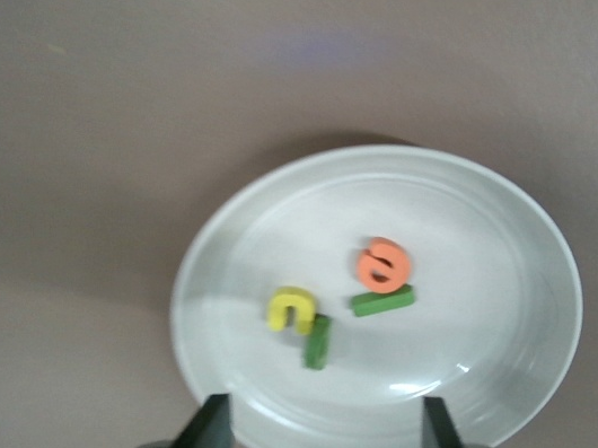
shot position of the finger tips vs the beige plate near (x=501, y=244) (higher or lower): lower
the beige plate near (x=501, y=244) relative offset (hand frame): right 8.1 centimetres; up 6.0 centimetres; forward 5.5 centimetres
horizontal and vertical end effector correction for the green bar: right 2.5 centimetres; up 3.0 centimetres
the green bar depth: 22.3 centimetres
